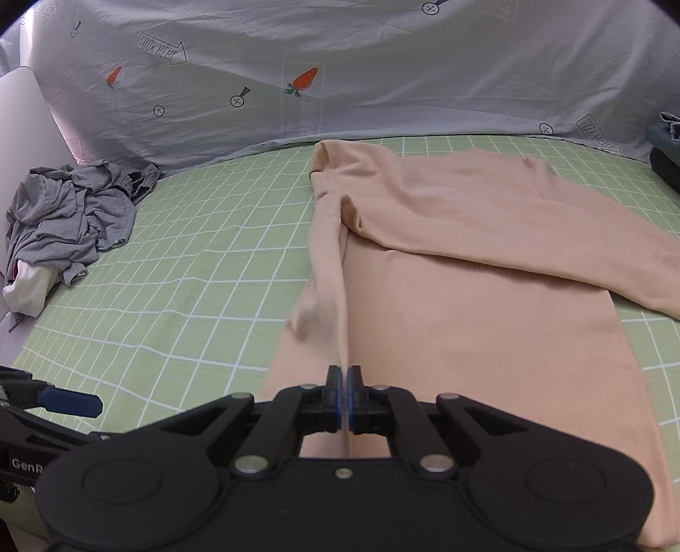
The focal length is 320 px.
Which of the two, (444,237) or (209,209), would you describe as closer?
(444,237)

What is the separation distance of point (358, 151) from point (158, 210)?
1.267 ft

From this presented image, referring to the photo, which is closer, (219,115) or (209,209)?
(209,209)

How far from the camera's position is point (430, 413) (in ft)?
0.28

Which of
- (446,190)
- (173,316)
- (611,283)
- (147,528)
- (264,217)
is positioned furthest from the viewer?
(264,217)

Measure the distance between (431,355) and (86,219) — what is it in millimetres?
634

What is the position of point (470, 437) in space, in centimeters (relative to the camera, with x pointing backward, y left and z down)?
(-6.3, -2.8, 3.3)

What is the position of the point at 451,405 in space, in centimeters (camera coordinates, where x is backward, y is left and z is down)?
(-8.1, -2.9, 3.1)

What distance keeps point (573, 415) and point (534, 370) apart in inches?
1.66

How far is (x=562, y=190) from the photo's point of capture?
1.040 ft

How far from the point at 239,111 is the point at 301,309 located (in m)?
0.50

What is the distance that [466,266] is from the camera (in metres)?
0.25

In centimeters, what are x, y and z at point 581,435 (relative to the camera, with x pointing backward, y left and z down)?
(-14.3, -14.6, 8.8)

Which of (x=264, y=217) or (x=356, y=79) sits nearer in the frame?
(x=264, y=217)

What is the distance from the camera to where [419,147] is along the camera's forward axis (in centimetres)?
45.9

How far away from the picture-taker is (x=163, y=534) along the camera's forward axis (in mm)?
32

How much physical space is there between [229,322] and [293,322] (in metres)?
0.07

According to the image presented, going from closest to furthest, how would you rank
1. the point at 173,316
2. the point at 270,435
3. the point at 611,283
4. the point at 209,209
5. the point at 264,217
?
the point at 270,435
the point at 611,283
the point at 173,316
the point at 264,217
the point at 209,209

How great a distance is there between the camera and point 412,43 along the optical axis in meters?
0.40

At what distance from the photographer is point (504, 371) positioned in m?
0.18

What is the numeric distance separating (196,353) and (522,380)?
0.828ft

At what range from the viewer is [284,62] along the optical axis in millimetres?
448

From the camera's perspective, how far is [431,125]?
0.49m
